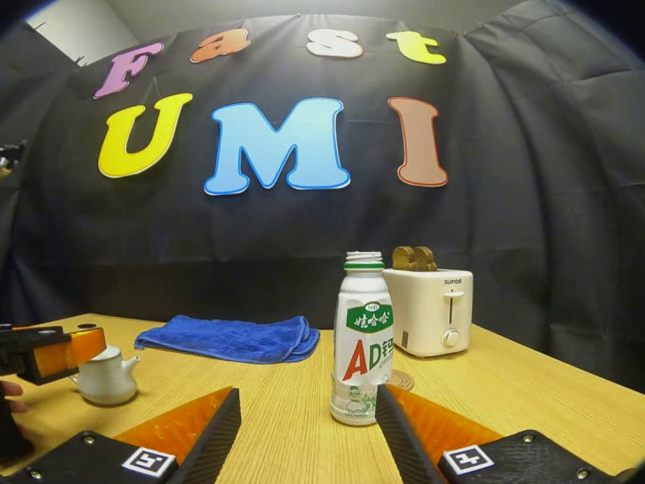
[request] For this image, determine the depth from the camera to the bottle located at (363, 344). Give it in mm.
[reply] The bottle located at (363, 344) sits about 240 millimetres away.
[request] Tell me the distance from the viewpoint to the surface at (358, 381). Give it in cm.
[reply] Its depth is about 23.8 centimetres.
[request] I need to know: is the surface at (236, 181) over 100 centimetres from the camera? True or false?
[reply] false
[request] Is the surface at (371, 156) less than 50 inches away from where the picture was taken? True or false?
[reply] true
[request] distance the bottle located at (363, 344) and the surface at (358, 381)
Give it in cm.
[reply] Best guess: 4.5 centimetres.
